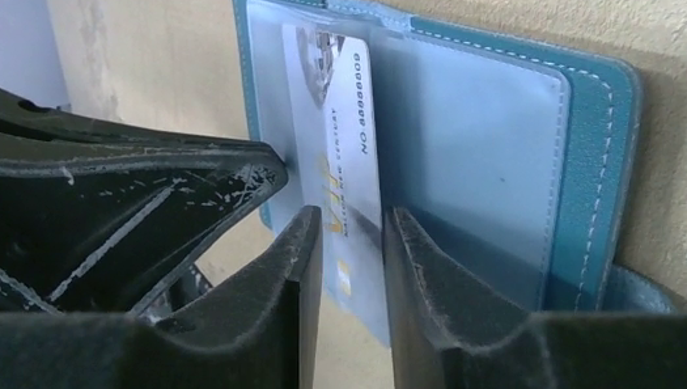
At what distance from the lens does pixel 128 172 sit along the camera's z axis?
0.562 ft

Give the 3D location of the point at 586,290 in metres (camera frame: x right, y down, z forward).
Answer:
(0.048, 0.019, 0.112)

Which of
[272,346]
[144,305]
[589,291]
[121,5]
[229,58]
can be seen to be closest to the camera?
[272,346]

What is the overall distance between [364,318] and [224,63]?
5.10 inches

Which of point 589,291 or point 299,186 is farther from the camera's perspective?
point 299,186

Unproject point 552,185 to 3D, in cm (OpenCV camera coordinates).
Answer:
(4.1, -0.2, 11.0)

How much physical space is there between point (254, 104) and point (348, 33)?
3.00 inches

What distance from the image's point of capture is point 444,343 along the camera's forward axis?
0.210ft

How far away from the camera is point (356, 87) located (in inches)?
5.69

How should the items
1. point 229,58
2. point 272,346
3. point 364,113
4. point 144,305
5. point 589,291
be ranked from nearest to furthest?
point 272,346 < point 589,291 < point 364,113 < point 144,305 < point 229,58

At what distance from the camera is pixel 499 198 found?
0.124 meters

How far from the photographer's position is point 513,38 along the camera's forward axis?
11.3cm

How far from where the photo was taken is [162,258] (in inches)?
7.46

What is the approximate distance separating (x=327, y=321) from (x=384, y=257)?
89mm

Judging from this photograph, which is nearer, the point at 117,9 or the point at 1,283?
the point at 1,283

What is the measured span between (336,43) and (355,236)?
0.057m

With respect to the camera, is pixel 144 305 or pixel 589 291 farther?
pixel 144 305

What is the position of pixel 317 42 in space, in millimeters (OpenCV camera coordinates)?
(-7, -42, 155)

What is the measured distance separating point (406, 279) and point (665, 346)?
0.074 meters

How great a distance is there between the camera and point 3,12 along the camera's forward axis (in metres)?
0.616

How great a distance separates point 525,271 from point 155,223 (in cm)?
11.5

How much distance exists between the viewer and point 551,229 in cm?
11.4

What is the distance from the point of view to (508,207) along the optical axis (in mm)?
122
